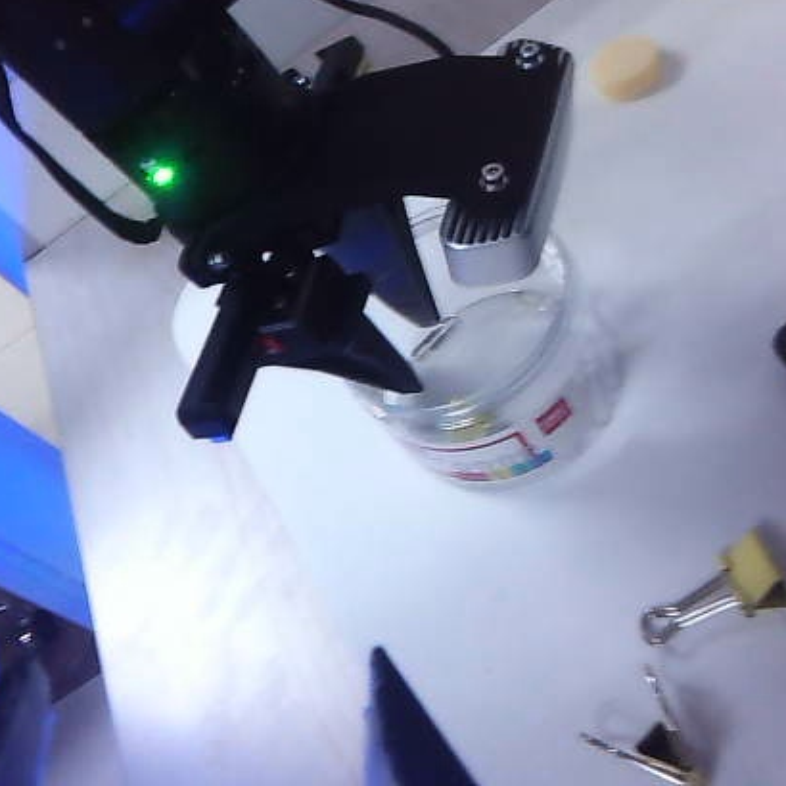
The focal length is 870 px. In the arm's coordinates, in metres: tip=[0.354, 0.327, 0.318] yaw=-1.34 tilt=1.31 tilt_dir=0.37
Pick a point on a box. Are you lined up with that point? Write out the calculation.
Box: at (512, 386)
Spot straight below the gripper: below the image
Error right in the image ≈ 0.007 m
Error up in the image ≈ 0.150 m
Image right, in the arm's axes = (cos(yaw), sin(yaw)) = (cos(-1.34), sin(-1.34)) = (0.229, -0.973)
Image up, in the arm's axes = (-sin(yaw), cos(yaw)) = (0.973, 0.229)
Move = error right * image right + error up * image up = 0.007 * (0.229, -0.973) + 0.150 * (0.973, 0.229) = (0.148, 0.028) m
New position = tip + move = (0.354, 0.327) + (0.148, 0.028) = (0.502, 0.355) m
Length of the move = sqrt(0.148^2 + 0.028^2) = 0.151 m
Lined up (within 0.02 m)? 0.151 >= 0.02, so no
